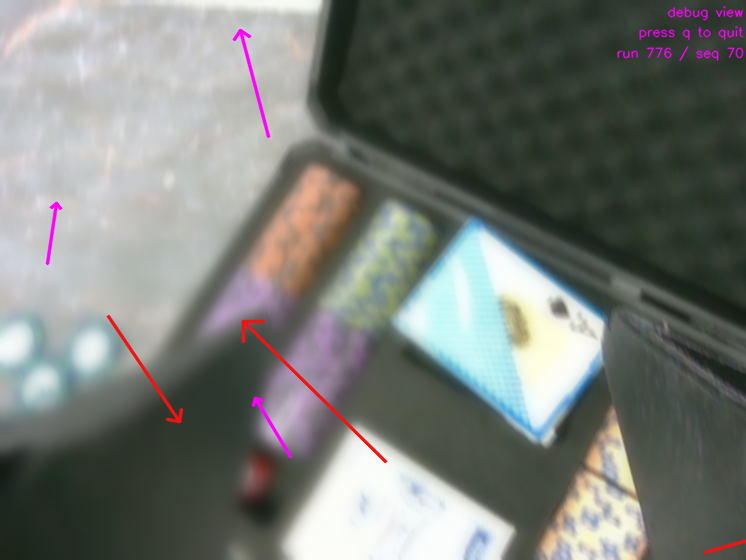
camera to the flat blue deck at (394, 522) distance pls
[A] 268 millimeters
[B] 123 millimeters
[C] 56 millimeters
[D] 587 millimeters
[A] 268 millimeters
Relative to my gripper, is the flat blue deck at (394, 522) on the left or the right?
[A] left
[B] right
[A] left
